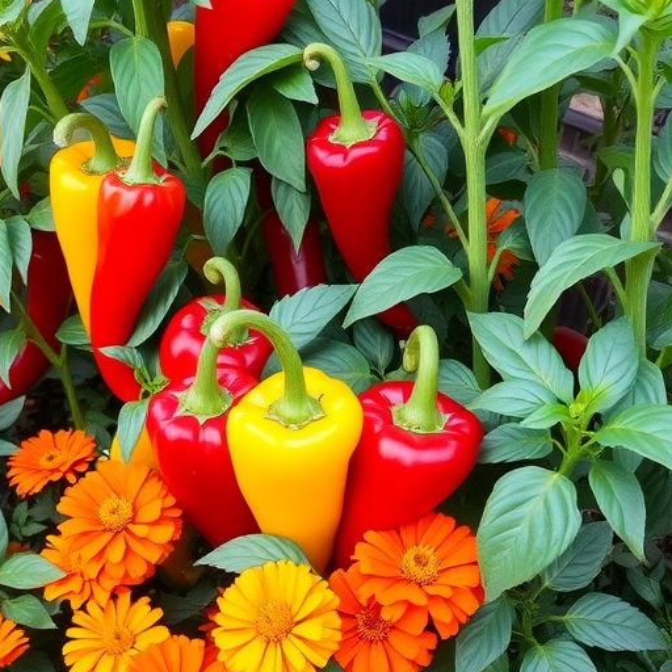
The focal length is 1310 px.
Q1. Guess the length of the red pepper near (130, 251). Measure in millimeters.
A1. around 142 mm

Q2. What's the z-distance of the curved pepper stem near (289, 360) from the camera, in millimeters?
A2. Close to 542 mm.

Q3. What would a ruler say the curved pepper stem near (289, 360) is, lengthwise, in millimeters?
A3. Around 57 mm, longest side.

